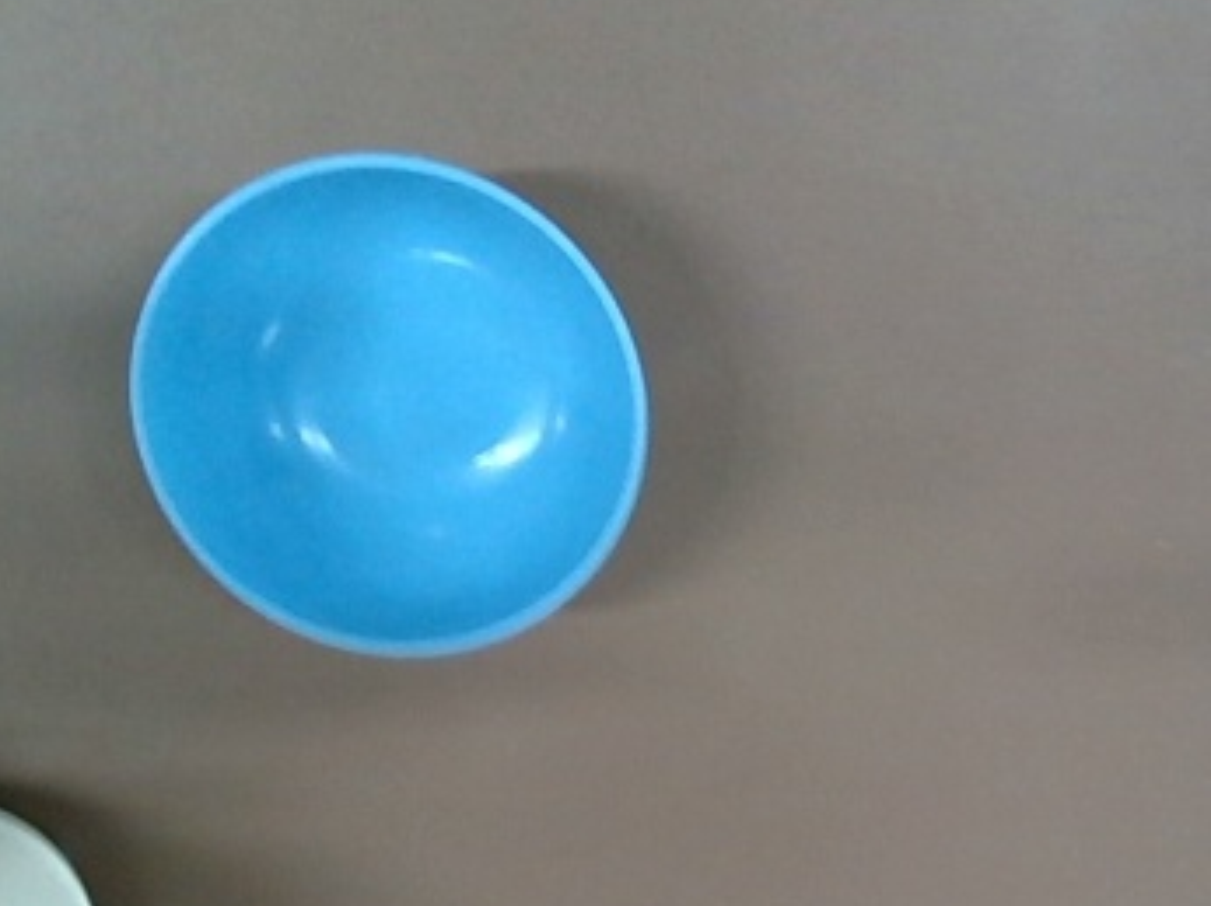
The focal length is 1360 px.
Edge to edge, how wide is the blue bowl at 386,369? Answer: 13.5 centimetres
Looking at this photo, what's the depth of the blue bowl at 386,369? Answer: 40.1 centimetres
